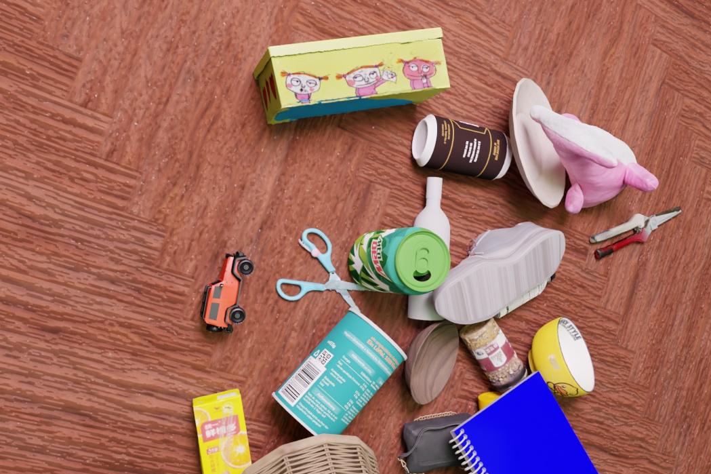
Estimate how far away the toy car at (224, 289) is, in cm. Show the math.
Edges: (239, 251), (226, 332)
True size ≈ 10.1 cm
Apparent size = √((239 − 226)² + (332 − 251)²) = 82 px
Focal length ≈ 620 px
Distance = focal length × true size ÷ apparent size = 620 × 10.1 ÷ 82 = 76.4 cm
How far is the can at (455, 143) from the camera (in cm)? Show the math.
Edges: (412, 138), (511, 157)
True size ≈ 14.1 cm
Apparent size = √((511 − 412)² + (157 − 138)²) = 101 px
Distance = focal length × true size ÷ apparent size = 620 × 14.1 ÷ 101 = 86.6 cm
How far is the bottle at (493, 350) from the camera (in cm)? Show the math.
Edges: (474, 323), (514, 385)
True size ≈ 10.7 cm
Apparent size = √((514 − 474)² + (385 − 323)²) = 74 px
Distance = focal length × true size ÷ apparent size = 620 × 10.7 ÷ 74 = 89.6 cm
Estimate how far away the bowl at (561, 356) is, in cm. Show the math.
Edges: (562, 317), (562, 396)
True size ≈ 11.9 cm
Apparent size = 396 − 317 = 79 px
Distance = focal length × true size ÷ apparent size = 620 × 11.9 ÷ 79 = 93.4 cm
